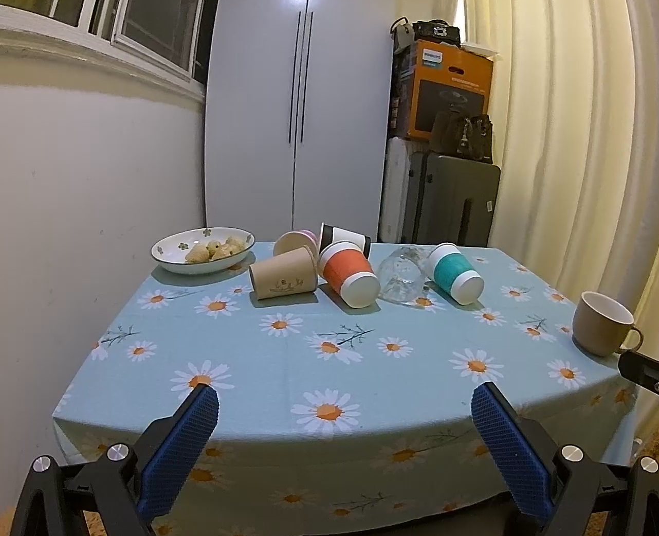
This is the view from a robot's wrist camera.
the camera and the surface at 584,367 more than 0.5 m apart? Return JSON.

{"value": false}

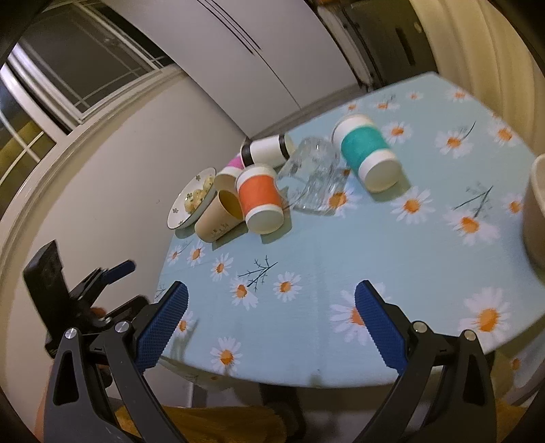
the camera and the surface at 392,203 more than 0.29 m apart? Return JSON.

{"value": false}

